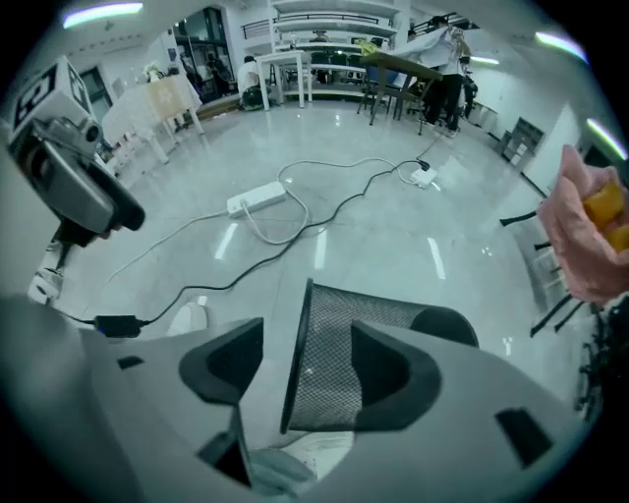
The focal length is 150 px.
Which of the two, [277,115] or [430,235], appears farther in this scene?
[277,115]

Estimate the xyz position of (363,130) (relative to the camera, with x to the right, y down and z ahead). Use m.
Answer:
(0.466, -0.961, 0.949)

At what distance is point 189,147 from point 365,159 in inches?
65.19

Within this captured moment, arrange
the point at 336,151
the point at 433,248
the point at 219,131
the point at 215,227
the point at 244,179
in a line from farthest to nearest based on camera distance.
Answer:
1. the point at 219,131
2. the point at 336,151
3. the point at 244,179
4. the point at 215,227
5. the point at 433,248

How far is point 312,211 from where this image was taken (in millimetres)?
500

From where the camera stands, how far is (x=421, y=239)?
419mm

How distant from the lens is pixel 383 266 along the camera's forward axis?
0.383 meters

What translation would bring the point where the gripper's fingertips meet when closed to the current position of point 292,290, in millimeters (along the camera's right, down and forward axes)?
(-25, 49, 263)

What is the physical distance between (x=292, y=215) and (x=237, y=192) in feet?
0.991

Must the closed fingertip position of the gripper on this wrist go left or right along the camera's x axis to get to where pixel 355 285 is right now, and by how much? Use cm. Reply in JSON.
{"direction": "right", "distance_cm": 13.6}

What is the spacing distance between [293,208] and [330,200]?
5.51 inches

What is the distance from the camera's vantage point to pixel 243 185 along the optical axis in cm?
61.4

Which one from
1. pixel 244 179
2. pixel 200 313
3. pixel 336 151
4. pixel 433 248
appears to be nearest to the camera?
pixel 200 313

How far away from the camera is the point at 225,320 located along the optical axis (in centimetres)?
33.7

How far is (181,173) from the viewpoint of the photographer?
790mm

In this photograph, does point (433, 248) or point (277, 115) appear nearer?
point (433, 248)

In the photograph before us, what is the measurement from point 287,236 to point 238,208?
215mm

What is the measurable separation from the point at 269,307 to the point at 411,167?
0.949 meters

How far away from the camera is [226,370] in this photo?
52 millimetres

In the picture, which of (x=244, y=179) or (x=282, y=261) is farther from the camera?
(x=244, y=179)

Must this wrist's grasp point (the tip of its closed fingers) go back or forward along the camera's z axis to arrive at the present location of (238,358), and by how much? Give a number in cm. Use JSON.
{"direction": "back", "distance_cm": 4.6}

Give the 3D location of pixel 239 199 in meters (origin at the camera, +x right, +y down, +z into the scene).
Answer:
(-0.246, -0.189, 0.516)

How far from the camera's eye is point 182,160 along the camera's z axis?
3.053ft

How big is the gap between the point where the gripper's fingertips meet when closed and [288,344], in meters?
0.258

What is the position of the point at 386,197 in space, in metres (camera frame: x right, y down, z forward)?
(0.322, -0.206, 0.522)

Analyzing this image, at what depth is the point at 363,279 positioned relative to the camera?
0.370 metres

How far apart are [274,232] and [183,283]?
1.129 ft
